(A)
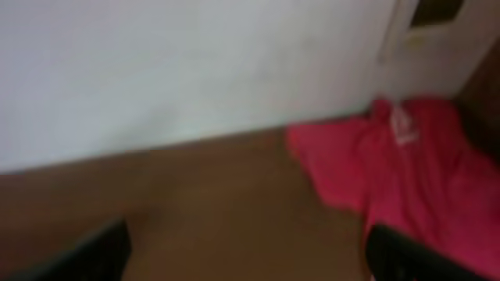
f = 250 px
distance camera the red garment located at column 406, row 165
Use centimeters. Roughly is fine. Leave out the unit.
45

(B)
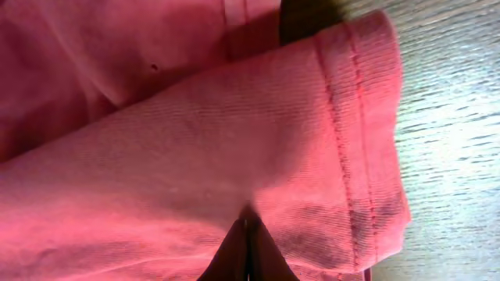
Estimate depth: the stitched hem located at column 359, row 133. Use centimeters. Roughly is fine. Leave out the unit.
8

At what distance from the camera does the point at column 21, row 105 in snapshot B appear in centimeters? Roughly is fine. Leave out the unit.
10

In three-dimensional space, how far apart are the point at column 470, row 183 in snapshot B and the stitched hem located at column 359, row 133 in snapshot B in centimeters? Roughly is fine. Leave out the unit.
5

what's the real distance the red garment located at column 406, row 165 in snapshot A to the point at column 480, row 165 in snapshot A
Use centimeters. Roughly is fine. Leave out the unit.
13

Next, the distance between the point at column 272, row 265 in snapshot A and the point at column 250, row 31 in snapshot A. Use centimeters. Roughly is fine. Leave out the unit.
36

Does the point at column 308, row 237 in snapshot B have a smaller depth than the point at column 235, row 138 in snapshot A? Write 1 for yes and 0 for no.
1

